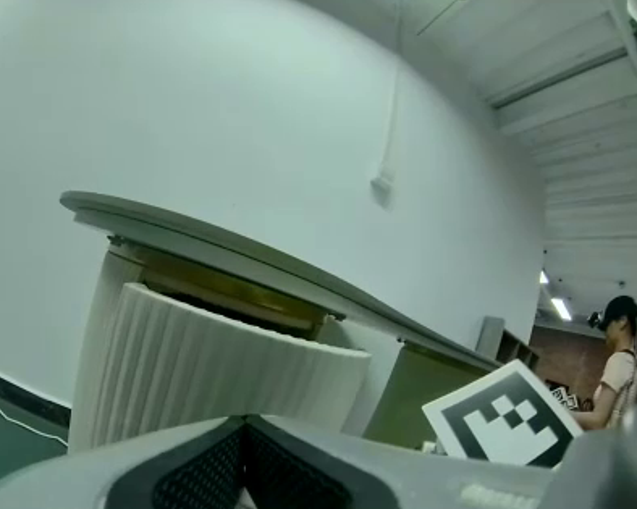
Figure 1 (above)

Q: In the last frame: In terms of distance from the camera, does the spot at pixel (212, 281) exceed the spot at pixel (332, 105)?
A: Nope
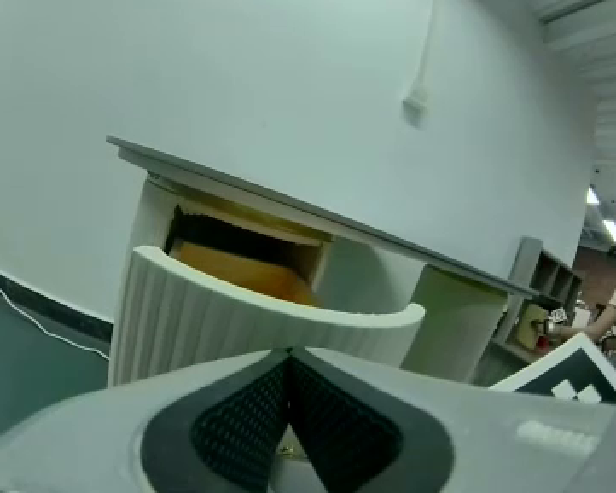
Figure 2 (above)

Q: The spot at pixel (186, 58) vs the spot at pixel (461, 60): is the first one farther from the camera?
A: Nope
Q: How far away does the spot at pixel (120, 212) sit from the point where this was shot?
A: 753 millimeters
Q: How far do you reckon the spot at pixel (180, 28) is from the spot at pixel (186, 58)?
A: 134 millimeters
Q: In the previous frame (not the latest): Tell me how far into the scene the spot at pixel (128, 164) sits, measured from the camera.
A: 635 millimeters
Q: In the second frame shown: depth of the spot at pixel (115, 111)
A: 674 millimeters
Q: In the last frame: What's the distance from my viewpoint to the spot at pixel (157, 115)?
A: 718 millimeters
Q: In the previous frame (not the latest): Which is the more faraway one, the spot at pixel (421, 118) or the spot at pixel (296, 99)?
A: The spot at pixel (421, 118)
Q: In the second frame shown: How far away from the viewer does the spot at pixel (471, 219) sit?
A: 1140 millimeters
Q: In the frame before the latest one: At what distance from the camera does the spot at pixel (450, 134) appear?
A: 1369 millimeters
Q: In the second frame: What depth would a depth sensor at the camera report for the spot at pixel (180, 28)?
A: 661 millimeters
